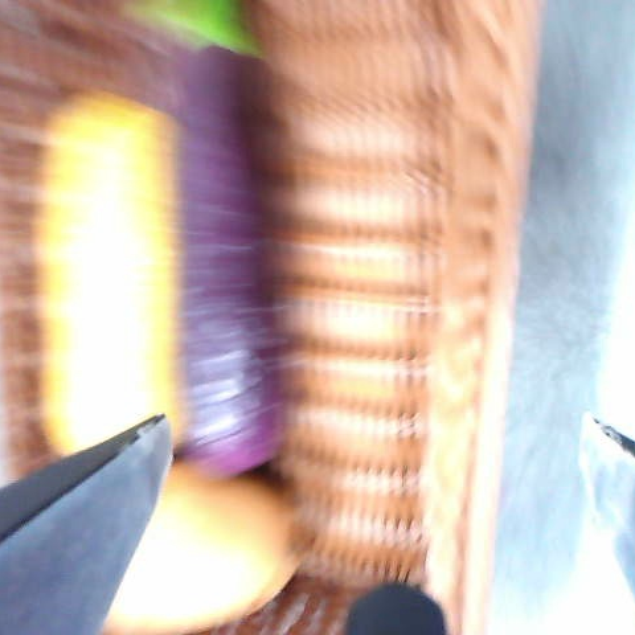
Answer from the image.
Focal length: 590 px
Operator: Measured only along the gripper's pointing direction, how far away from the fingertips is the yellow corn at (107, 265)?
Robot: Something like 8.2 cm.
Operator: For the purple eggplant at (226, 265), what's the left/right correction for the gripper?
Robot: Close to 5.1 cm left.
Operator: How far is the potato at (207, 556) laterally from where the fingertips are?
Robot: Close to 3.0 cm left.
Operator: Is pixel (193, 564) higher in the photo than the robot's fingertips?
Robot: No.
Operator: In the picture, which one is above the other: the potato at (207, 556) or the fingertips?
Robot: The fingertips appear above the potato at (207, 556) in the picture.
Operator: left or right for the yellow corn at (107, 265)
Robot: Confirmed: left.
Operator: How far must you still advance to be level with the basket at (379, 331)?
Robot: About 8.1 cm, forward only.
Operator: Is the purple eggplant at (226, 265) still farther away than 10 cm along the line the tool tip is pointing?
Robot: no
